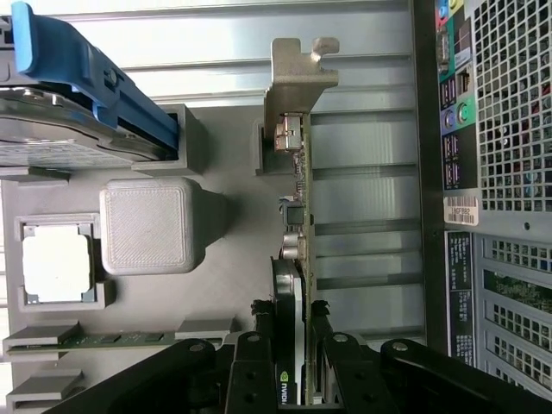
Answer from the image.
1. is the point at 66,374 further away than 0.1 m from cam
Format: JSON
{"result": true}
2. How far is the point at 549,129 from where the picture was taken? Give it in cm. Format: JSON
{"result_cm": 14.2}
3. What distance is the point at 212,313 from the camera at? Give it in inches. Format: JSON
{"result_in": 9.5}
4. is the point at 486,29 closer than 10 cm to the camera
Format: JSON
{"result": false}
